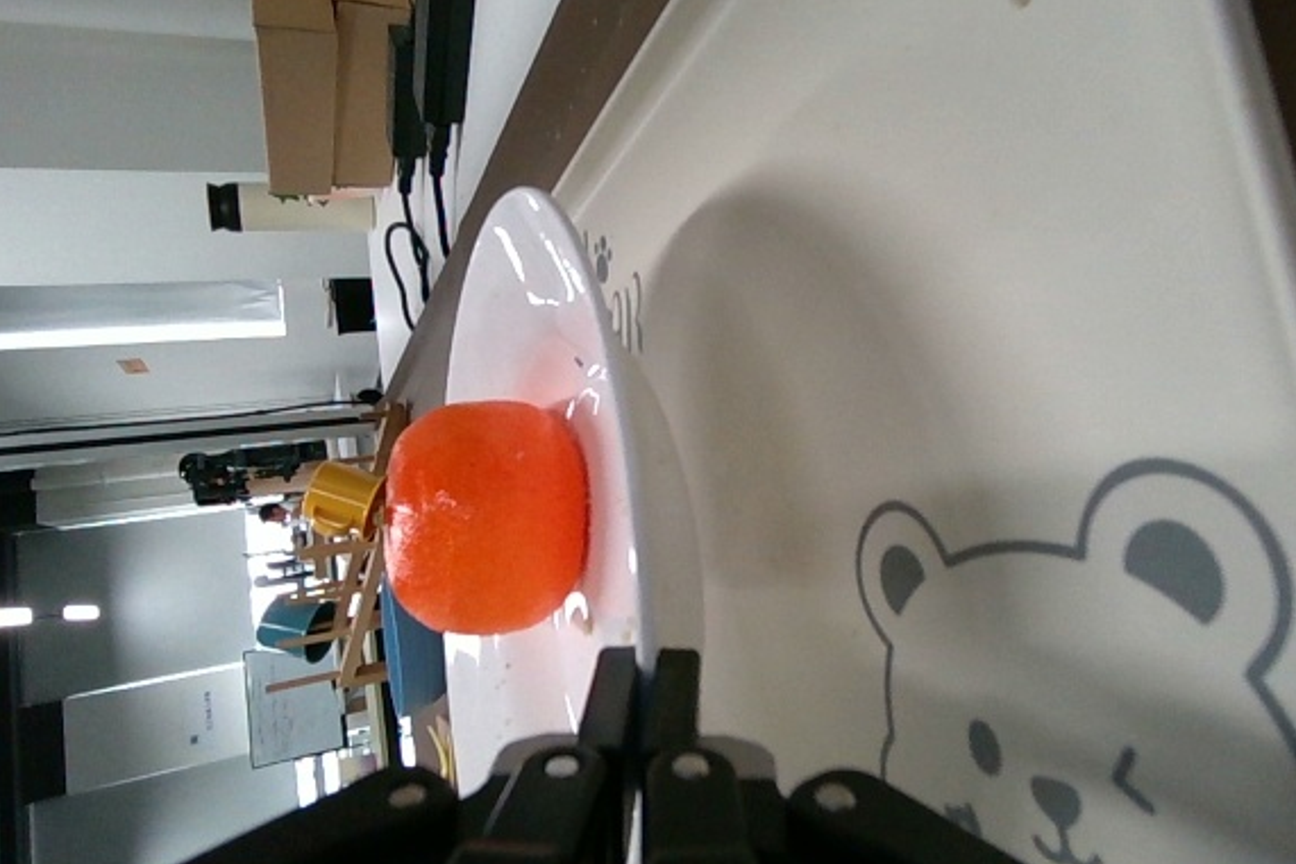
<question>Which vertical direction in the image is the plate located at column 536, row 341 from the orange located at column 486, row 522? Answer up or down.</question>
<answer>Up</answer>
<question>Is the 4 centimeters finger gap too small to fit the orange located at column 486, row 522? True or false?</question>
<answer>True</answer>
